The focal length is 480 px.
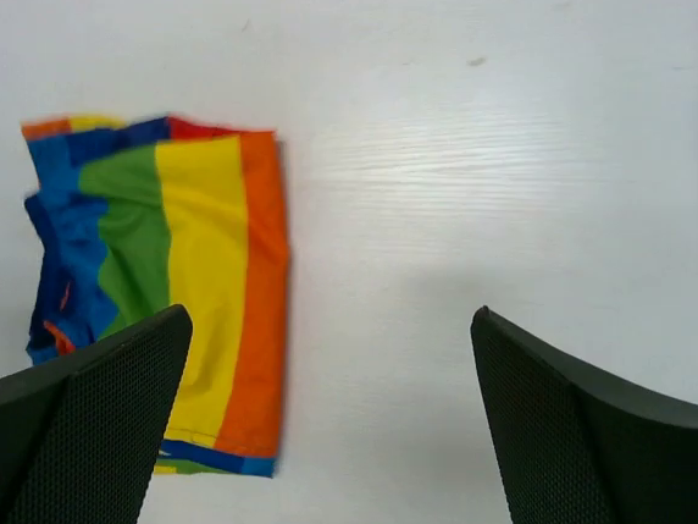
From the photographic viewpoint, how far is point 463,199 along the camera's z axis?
1.231ft

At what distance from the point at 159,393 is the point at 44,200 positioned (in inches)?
14.66

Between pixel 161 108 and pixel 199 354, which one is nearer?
pixel 199 354

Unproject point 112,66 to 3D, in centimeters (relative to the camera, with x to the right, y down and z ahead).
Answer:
(-22.5, -18.6, 45.1)

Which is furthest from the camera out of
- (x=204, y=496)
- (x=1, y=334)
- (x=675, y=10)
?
(x=1, y=334)

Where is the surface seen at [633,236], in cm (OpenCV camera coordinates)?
(20.8, -1.9, 34.7)

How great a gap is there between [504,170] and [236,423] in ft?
0.962

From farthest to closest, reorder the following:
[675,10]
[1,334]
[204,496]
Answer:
[1,334], [204,496], [675,10]

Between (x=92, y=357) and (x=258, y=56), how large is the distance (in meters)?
0.374

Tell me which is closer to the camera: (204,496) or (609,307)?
(609,307)

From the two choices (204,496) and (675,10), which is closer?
(675,10)

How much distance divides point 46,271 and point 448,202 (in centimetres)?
35.6

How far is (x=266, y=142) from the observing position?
38.7 cm

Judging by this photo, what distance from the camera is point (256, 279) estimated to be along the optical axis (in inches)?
15.13

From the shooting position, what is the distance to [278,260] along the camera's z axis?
38.8 cm

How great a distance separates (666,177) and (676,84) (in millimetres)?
67

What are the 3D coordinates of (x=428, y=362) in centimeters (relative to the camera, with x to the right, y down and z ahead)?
(6.4, 8.0, 38.2)

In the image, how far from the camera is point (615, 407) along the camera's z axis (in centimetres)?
7.5

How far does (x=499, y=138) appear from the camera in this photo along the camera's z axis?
1.209 ft

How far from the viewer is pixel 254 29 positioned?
41.7cm

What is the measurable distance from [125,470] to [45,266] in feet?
1.277

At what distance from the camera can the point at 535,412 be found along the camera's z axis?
101mm

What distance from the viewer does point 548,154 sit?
0.360 metres
